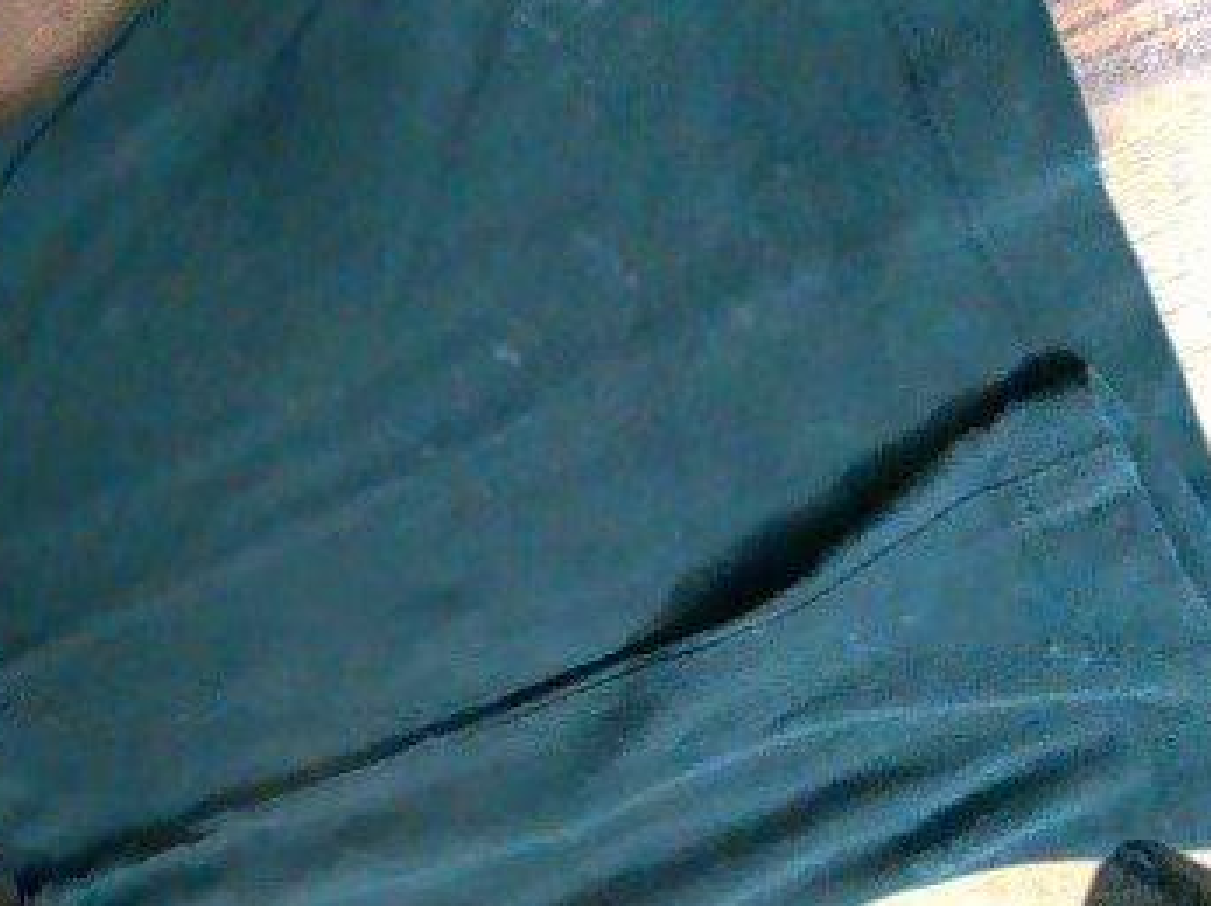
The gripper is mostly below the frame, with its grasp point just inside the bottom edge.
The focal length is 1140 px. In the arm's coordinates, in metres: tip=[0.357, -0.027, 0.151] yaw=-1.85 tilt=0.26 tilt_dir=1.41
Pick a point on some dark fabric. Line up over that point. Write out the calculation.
Dark fabric: pixel (474, 519)
Where the gripper would land: (758, 328)
Gap right in the image ≈ -0.063 m
Gap up in the image ≈ -0.053 m
Image right, in the arm's axes = (cos(yaw), sin(yaw)) = (cos(-1.85), sin(-1.85)) = (-0.276, -0.961)
Image up, in the arm's axes = (-sin(yaw), cos(yaw)) = (0.961, -0.276)
Move = gap right × image right + gap up × image up = -0.063 × (-0.276, -0.961) + (-0.053) × (0.961, -0.276) = (-0.034, 0.075) m
New position = tip + move = (0.357, -0.027) + (-0.034, 0.075) = (0.323, 0.048) m
Distance to move = √((-0.034)² + 0.075²) = 0.082 m
Already lined up (within 0.02 m)? 0.082 ≥ 0.02, so no
